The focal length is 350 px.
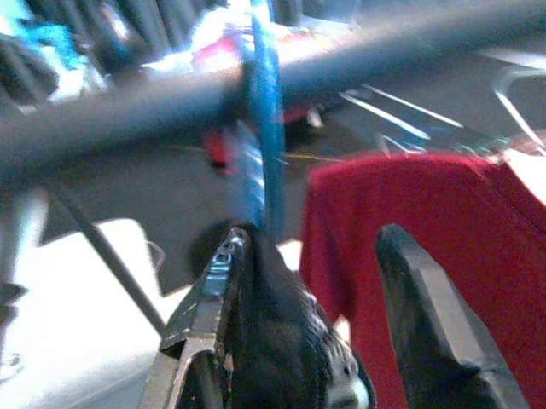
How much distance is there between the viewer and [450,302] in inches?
2.81

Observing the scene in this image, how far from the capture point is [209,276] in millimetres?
85

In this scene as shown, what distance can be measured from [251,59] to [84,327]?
734 millimetres

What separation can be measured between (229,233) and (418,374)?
0.06 meters

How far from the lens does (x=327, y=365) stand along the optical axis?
0.09 meters

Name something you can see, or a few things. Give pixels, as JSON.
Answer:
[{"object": "shirt", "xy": [478, 221]}, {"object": "rail", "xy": [129, 112]}]

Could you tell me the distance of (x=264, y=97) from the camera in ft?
0.33

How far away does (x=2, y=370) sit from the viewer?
62.3cm

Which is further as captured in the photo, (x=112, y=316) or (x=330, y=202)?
(x=112, y=316)

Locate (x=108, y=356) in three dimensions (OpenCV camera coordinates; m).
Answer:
(-0.303, 0.287, 0.625)

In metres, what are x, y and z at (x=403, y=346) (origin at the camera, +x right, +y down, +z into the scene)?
(0.030, 0.034, 0.079)

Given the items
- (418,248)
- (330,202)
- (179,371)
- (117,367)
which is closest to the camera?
(179,371)

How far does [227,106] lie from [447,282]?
82 millimetres

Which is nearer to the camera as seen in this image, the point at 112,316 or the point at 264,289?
the point at 264,289

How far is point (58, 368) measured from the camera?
2.014ft

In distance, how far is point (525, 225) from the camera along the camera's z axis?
19.7 cm

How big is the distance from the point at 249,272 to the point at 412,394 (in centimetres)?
4.9

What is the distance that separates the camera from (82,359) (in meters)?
0.62
